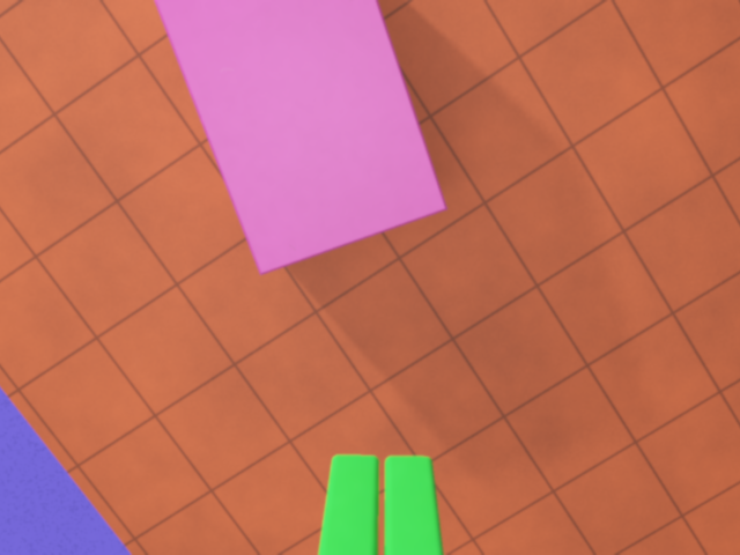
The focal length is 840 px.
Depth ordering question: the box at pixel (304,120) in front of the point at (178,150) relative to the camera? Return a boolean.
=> true
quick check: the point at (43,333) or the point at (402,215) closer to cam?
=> the point at (402,215)
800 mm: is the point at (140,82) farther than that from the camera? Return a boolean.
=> false
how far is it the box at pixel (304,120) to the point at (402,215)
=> about 49 mm
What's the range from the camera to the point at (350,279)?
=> about 366 mm
